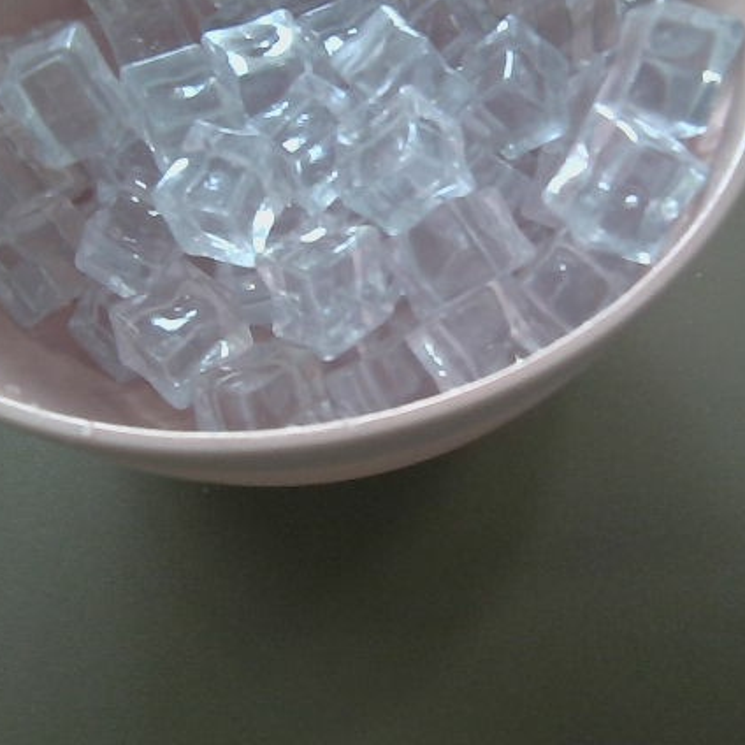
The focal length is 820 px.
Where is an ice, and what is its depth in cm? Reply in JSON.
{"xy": [58, 86], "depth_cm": 20.8}
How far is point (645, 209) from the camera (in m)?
0.184
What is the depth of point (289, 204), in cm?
20.6
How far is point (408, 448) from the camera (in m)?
0.155
